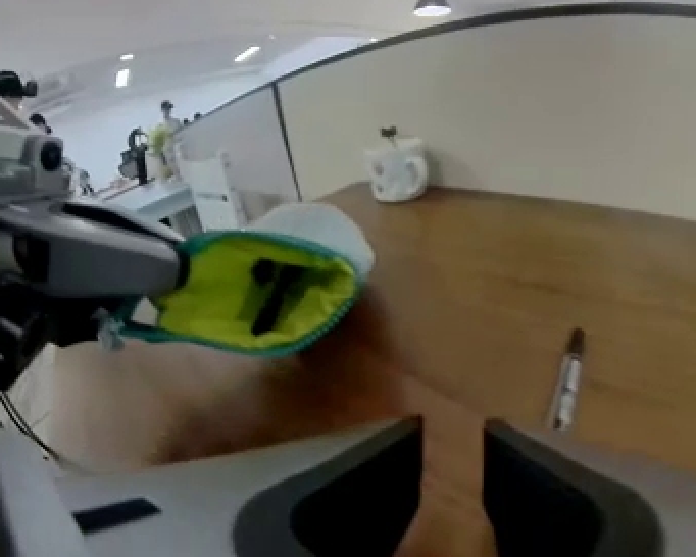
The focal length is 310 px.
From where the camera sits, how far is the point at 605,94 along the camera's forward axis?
0.246 metres

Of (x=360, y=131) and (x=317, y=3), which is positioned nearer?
(x=360, y=131)

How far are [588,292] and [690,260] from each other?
13.3cm

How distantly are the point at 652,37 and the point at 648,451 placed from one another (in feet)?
1.363

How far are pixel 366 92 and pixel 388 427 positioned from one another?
1.936 ft

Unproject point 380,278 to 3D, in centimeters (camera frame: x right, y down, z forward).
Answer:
(3.0, 0.0, 29.7)

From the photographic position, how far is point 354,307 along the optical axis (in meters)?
0.268

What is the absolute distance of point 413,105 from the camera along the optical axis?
18.58 inches

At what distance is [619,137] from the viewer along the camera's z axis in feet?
0.836

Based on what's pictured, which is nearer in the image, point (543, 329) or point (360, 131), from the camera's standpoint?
point (543, 329)

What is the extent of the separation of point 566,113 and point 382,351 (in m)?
0.372

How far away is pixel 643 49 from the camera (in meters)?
0.186

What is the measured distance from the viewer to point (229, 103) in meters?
0.988

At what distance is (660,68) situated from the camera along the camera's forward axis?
181mm

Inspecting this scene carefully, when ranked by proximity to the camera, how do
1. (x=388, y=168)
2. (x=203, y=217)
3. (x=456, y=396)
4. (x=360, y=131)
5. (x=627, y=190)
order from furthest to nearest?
(x=203, y=217)
(x=360, y=131)
(x=388, y=168)
(x=627, y=190)
(x=456, y=396)

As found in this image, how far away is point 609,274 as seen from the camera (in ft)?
0.655

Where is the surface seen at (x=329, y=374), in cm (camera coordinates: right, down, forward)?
(-1.4, 6.3, 20.8)

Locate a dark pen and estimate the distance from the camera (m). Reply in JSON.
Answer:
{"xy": [276, 296], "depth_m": 0.198}
